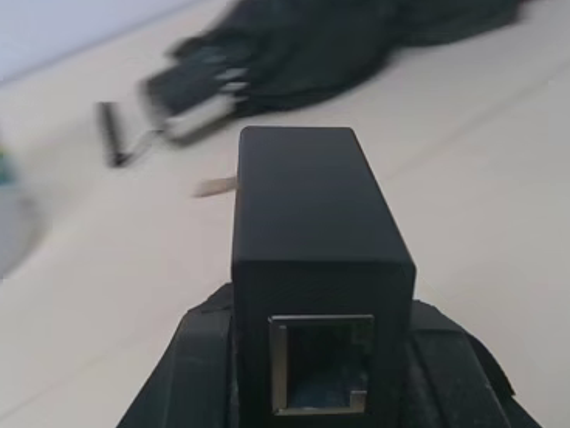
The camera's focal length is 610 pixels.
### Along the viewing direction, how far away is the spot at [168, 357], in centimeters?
7.1 centimeters

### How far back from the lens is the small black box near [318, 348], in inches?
2.7 inches

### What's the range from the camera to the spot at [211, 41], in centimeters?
35.3 centimeters

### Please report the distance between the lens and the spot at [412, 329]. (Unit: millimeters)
77 millimeters

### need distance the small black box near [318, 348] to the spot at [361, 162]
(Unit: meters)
0.034 meters

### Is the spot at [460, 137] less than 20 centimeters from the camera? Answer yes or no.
No

